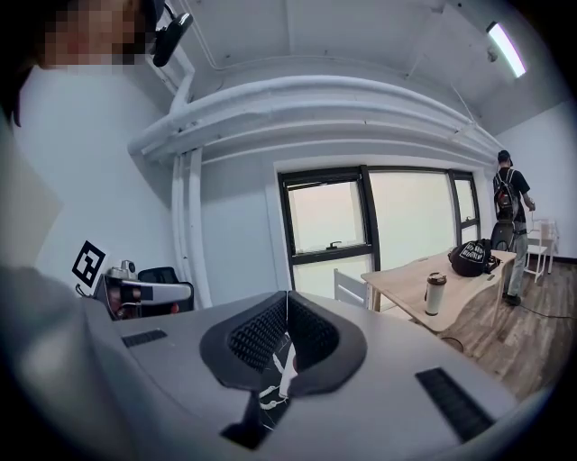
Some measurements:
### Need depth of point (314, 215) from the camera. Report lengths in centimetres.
roughly 143.6cm

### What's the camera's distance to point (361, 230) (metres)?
roughly 1.400m

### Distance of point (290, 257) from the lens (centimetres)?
roughly 136.1cm

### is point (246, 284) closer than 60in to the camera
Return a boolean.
true

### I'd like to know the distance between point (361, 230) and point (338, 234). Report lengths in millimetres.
roughly 274mm

